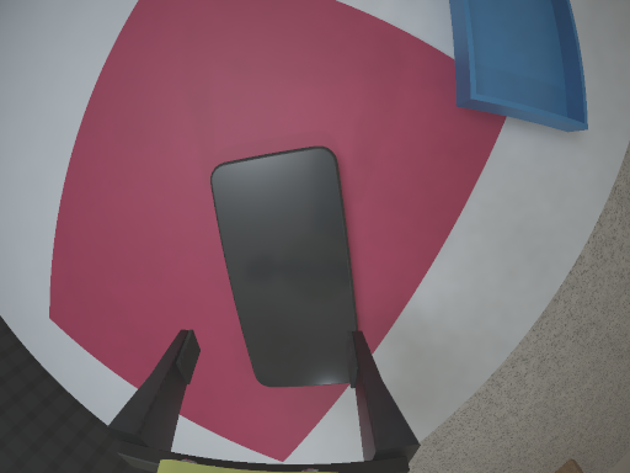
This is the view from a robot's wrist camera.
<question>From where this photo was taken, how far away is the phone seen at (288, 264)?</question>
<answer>It's 163 mm away.</answer>
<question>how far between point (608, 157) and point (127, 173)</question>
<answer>approx 347 mm</answer>
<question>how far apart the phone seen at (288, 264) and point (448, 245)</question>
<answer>Close to 94 mm.</answer>
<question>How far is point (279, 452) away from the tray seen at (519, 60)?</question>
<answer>Best guess: 343 mm.</answer>
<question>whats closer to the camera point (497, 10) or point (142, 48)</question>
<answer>Looks like point (497, 10).</answer>
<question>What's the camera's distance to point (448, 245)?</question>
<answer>166 mm from the camera.</answer>
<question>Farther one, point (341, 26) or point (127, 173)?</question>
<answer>Point (127, 173) lies farther out.</answer>
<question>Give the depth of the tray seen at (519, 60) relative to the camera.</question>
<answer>Maybe 132 mm.</answer>
